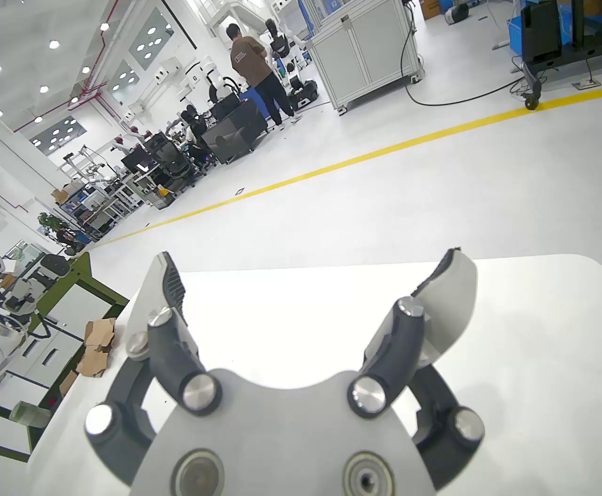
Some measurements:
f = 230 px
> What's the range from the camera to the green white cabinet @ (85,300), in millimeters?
1025 mm
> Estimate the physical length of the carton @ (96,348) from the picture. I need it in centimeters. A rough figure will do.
15 cm
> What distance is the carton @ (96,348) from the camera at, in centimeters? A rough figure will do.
54 cm
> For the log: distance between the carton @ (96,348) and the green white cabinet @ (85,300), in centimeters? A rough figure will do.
70 cm
